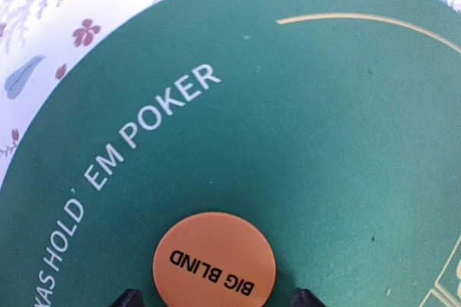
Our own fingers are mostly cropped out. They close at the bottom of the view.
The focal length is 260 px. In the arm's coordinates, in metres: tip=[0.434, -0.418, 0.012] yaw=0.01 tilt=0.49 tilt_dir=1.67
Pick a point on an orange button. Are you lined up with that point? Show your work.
Orange button: pixel (214, 263)
Where the gripper would land: (217, 301)
Offset right in the image ≈ -0.001 m
Offset up in the image ≈ 0.016 m
Image right, in the arm's axes = (cos(yaw), sin(yaw)) = (cos(0.01), sin(0.01)) = (1.000, 0.010)
Image up, in the arm's axes = (-sin(yaw), cos(yaw)) = (-0.010, 1.000)
Move = offset right × image right + offset up × image up = -0.001 × (1.000, 0.010) + 0.016 × (-0.010, 1.000) = (-0.001, 0.016) m
Goal = tip + move = (0.434, -0.418) + (-0.001, 0.016) = (0.433, -0.402) m
Length of the move = √((-0.001)² + 0.016²) = 0.016 m
Lined up (within 0.02 m)? 0.016 < 0.02, so yes
